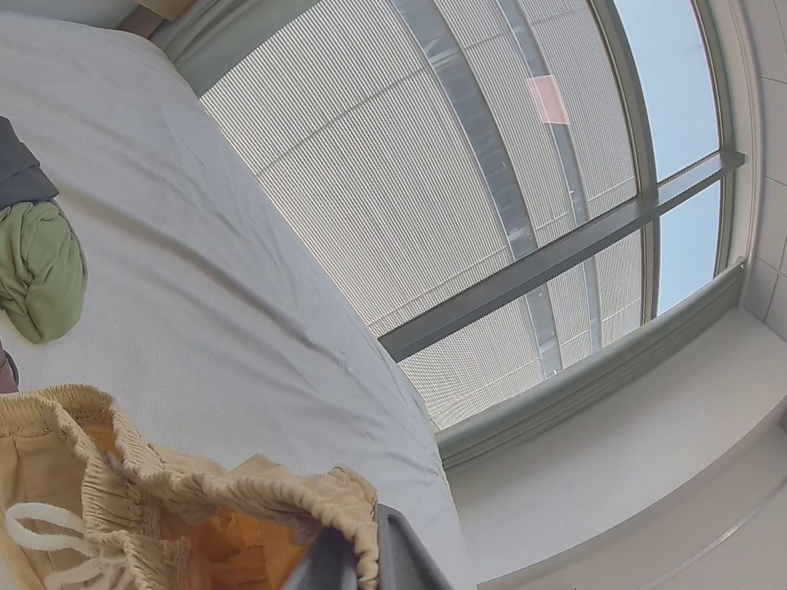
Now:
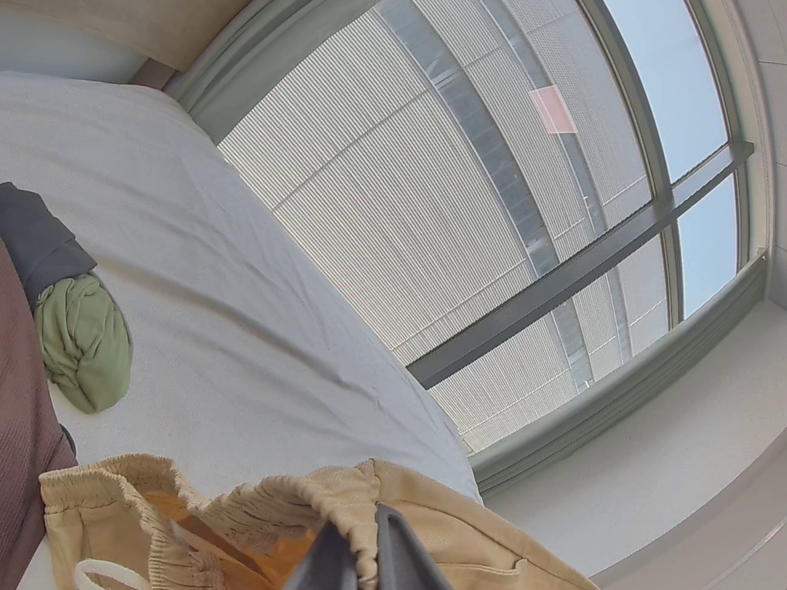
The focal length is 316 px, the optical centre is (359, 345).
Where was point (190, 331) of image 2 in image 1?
[151, 272]
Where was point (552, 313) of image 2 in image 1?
[526, 298]
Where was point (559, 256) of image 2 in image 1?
[539, 245]
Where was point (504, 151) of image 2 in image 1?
[493, 129]
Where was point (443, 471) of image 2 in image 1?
[408, 443]
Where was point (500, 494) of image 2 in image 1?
[462, 472]
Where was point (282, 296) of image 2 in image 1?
[253, 251]
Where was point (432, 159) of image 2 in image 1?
[419, 129]
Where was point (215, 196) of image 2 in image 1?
[192, 146]
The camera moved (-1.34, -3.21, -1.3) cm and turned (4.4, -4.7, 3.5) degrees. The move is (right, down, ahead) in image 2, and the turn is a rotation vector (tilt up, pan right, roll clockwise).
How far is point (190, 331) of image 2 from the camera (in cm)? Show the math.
Same point in image 1: (151, 272)
Lens distortion: too large to triangulate
Estimated depth ≈ 39.9 cm
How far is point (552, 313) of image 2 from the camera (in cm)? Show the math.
Same point in image 1: (526, 298)
Lens distortion: too large to triangulate
Estimated depth ≈ 141.0 cm
